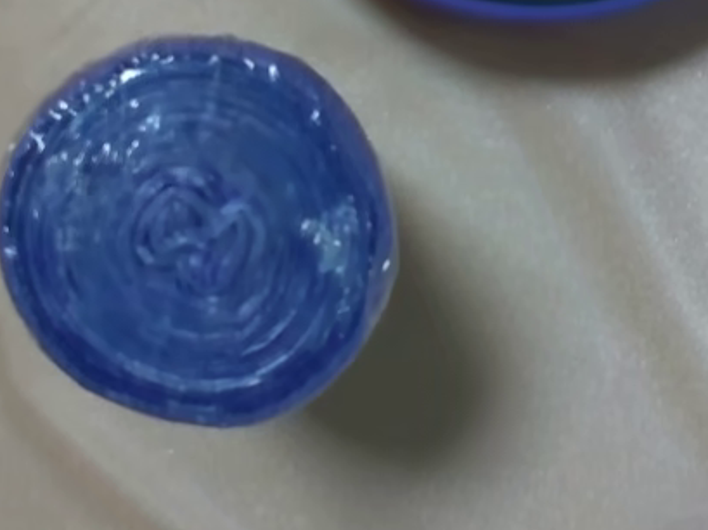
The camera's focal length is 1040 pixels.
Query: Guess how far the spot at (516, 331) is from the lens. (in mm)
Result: The camera is 279 millimetres from the spot at (516, 331).
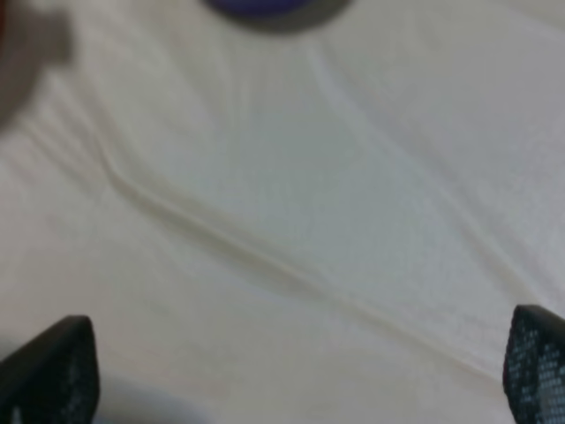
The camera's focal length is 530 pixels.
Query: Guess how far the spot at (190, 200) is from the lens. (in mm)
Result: The camera is 364 millimetres from the spot at (190, 200).
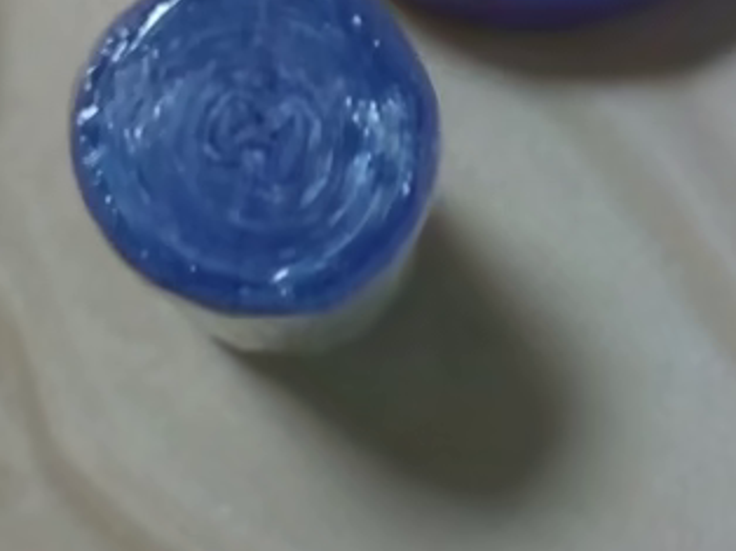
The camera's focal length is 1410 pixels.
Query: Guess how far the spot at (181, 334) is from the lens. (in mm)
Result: The camera is 346 millimetres from the spot at (181, 334).
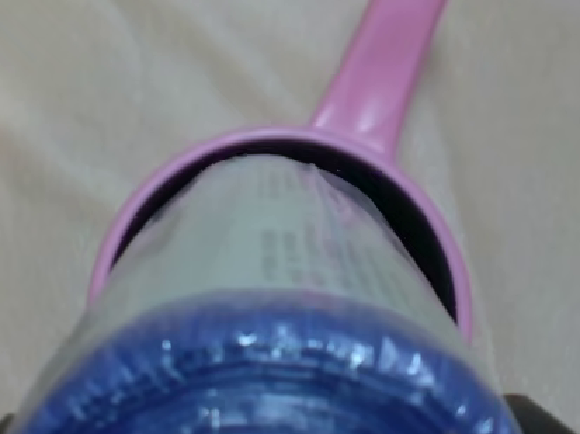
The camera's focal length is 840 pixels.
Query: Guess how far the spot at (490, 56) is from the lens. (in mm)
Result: The camera is 256 millimetres from the spot at (490, 56).
